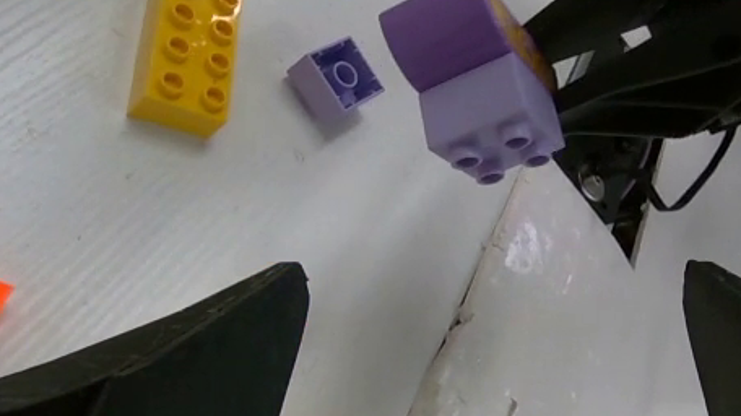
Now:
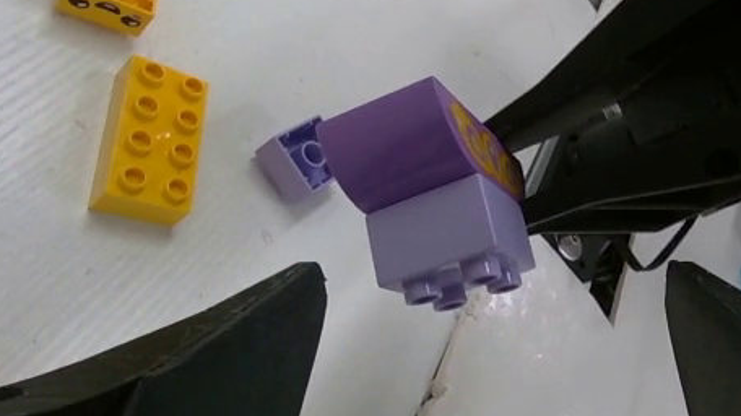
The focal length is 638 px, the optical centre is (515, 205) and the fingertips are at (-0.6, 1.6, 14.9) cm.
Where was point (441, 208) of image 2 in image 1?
[482, 82]
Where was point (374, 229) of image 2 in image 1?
[426, 104]
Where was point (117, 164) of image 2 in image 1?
[156, 70]
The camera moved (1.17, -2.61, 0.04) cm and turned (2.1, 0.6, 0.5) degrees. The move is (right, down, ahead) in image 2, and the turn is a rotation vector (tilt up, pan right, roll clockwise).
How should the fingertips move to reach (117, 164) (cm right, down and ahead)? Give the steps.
Match in image 1: (156, 70)
Lens distortion: small
Corrected for the turn = (156, 70) rotated by (-2.1, -0.6, -0.5) degrees = (149, 97)
Parallax in y = 97 − 164 = -67 px
Pixels from centre = 97 − 205 = -108 px
Depth = (focal length × move down − pixels from centre × move ahead) ÷ parallax = (638 × (-2.61) − (-108) × 0.04) ÷ (-67) = (-1665.18 − (-4.32)) ÷ (-67) = -1660.86 ÷ (-67) = 24.8 cm
Right of the camera ≈ -15.6 cm
Down from the camera ≈ -1.6 cm
Offset = (right, down, depth) − fingertips = (-15.6, -1.6, 24.8) − (-0.6, 1.6, 14.9) = (-15.0, -3.2, 9.9) cm
Would closing now pinch that exact spot? no
